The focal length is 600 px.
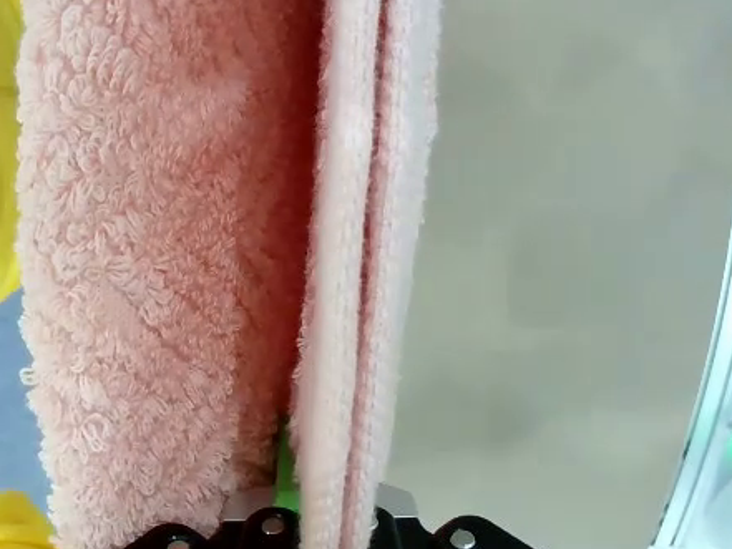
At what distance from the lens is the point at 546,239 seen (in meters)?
0.47

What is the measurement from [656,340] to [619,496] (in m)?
0.15

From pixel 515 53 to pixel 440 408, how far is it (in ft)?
0.99

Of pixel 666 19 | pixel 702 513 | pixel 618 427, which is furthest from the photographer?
pixel 702 513

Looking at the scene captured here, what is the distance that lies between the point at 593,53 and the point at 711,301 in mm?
233

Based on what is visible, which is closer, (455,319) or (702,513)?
(455,319)

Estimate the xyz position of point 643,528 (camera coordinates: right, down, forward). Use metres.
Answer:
(0.277, 0.246, 0.515)

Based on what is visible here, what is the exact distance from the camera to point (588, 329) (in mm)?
485

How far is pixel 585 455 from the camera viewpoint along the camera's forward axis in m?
0.51

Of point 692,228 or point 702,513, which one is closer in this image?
point 692,228

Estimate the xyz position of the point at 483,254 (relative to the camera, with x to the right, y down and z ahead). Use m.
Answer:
(0.095, -0.016, 0.481)

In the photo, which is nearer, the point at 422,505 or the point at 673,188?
the point at 673,188

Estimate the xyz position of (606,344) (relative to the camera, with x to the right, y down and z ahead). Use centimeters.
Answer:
(20.6, 5.8, 48.6)

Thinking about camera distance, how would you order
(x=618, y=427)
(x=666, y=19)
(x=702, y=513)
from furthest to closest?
(x=702, y=513)
(x=618, y=427)
(x=666, y=19)

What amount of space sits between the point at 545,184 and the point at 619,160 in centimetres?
6.8

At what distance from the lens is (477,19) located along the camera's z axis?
1.462ft

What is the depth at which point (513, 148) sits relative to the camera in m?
0.46

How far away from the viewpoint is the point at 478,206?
474 millimetres

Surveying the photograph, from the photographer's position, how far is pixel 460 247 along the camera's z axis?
482 mm

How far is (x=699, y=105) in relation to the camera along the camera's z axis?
441mm

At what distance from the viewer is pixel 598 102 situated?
450 mm

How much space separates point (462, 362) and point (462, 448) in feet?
0.27

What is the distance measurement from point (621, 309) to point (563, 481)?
167 mm
